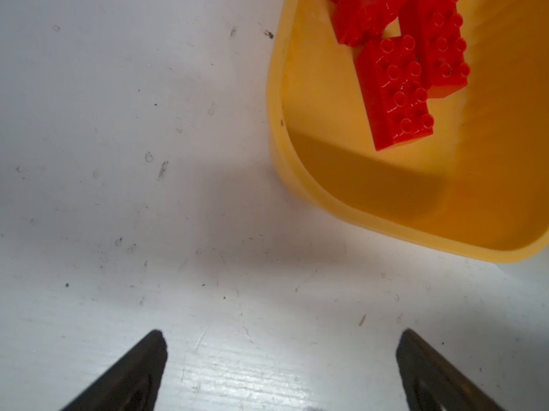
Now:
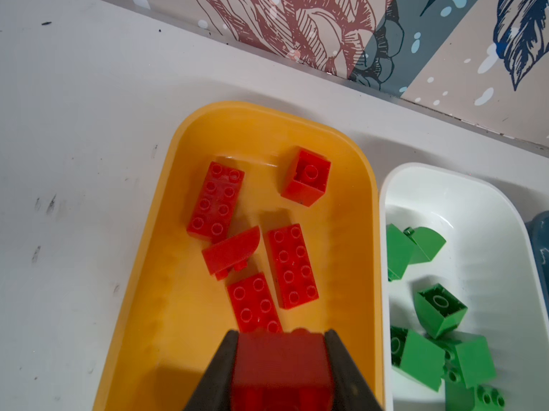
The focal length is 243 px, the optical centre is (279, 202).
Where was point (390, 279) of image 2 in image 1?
out of view
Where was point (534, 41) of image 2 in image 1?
out of view
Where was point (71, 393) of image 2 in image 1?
[193, 129]
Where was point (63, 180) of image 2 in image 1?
out of view
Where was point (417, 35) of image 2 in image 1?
out of view
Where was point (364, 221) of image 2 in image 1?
out of view
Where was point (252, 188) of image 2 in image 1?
out of view
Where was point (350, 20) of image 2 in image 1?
out of view
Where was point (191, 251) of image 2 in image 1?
[316, 8]
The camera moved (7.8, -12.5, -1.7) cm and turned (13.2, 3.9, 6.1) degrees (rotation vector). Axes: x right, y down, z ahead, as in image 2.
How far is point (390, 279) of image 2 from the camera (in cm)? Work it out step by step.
Same point in image 1: out of view, so can't triangulate
Estimated depth ≈ 22.3 cm
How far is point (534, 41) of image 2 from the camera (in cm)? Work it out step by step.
Same point in image 1: out of view, so can't triangulate
Estimated depth ≈ 28.8 cm
